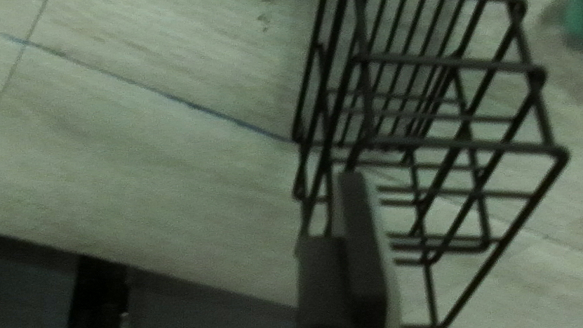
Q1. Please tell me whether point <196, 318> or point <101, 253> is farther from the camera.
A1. That would be point <196, 318>.

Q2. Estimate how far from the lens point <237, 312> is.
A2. It's roughly 577 mm from the lens.

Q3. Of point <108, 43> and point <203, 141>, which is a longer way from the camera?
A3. Point <203, 141>, it's more distant.

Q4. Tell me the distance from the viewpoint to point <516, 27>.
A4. Somewhere near 249 mm.

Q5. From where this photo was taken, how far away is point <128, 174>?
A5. I'd estimate 387 mm.

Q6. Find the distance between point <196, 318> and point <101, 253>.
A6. Approximately 123 mm.

